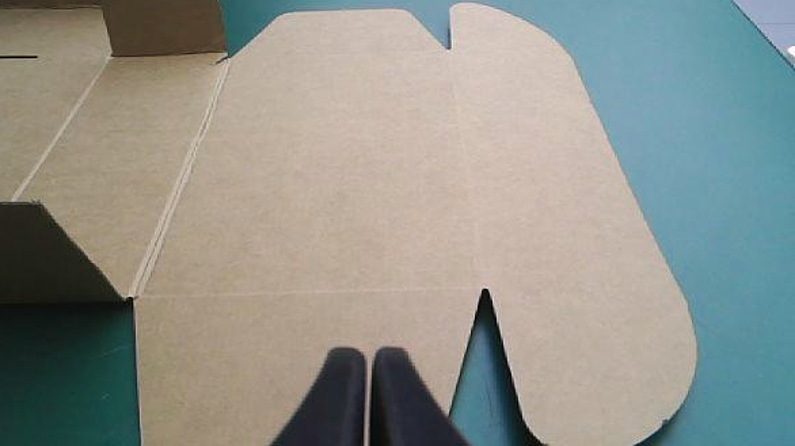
Operator: How far is the flat lid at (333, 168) displaced sideways from the gripper fingers, in metres? Just the number. Positive means right.
Robot: -0.019
Operator: What's the along-axis gap between the gripper tips and the flat lid, in metres? Just the number.
Robot: 0.319
